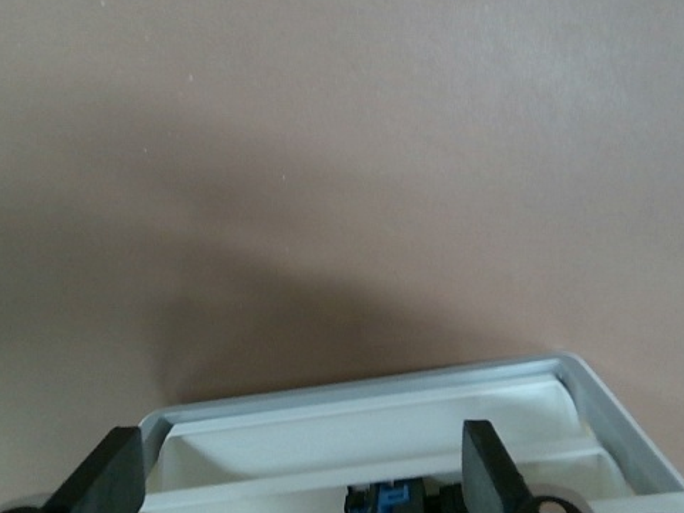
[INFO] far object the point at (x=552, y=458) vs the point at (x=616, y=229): The point at (x=616, y=229)
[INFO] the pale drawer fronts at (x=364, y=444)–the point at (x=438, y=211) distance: 15.2 cm
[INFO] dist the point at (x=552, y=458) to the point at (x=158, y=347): 24.9 cm
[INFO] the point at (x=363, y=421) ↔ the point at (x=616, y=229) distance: 19.3 cm
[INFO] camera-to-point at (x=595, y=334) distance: 34.8 cm
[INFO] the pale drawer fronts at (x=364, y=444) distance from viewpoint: 34.9 cm
